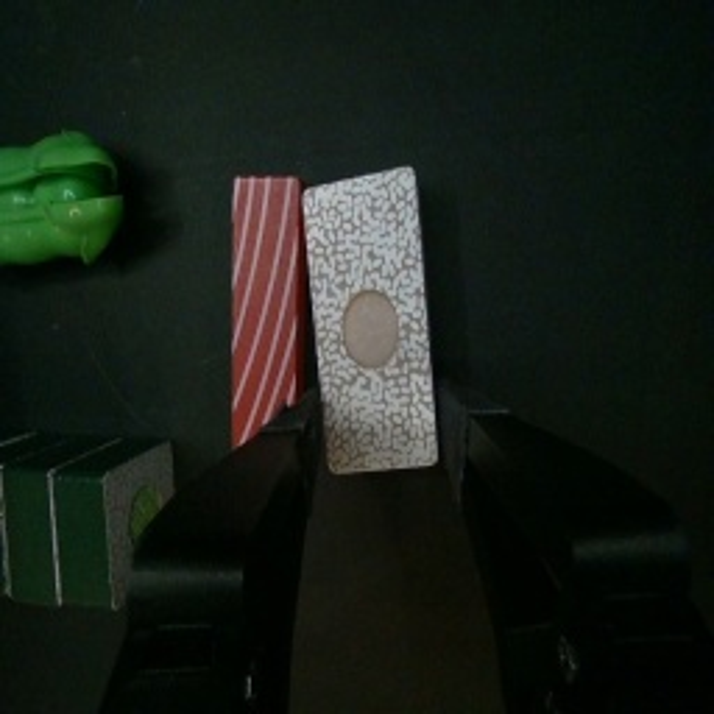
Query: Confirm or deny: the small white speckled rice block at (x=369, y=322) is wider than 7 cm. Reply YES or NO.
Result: NO
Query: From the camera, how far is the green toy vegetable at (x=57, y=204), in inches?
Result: 5.8 in
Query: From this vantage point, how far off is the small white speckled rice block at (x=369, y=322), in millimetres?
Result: 139 mm
